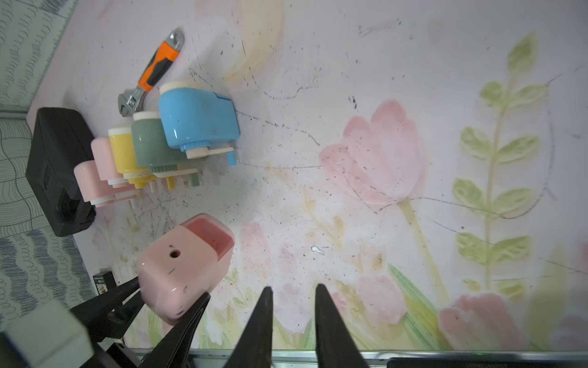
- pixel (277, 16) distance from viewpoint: 246 mm.
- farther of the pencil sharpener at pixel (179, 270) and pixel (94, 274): Pixel (94, 274).
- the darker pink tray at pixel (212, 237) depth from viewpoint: 217 mm.
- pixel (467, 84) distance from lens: 183 mm.
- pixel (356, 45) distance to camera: 216 mm.
